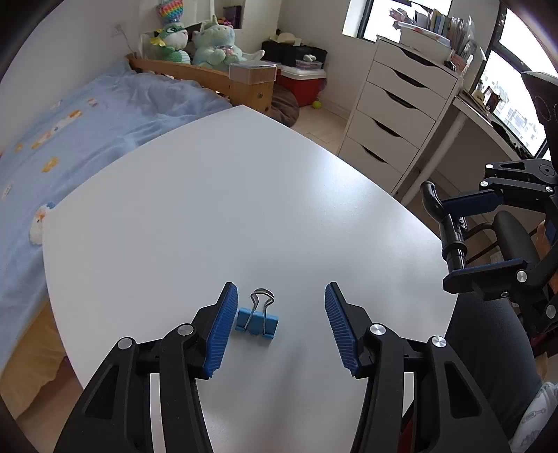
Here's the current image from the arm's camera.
Query: Out of the surface at (369, 326) and the surface at (301, 305), which is closer in?
(A) the surface at (369, 326)
(B) the surface at (301, 305)
Result: A
Query: Which is the more distant of the surface at (155, 260) and the surface at (350, 237)?
(A) the surface at (350, 237)
(B) the surface at (155, 260)
Result: A
Query: In terms of distance from the camera, does the surface at (290, 290) exceed the surface at (227, 402)?
(A) No
(B) Yes
Result: B
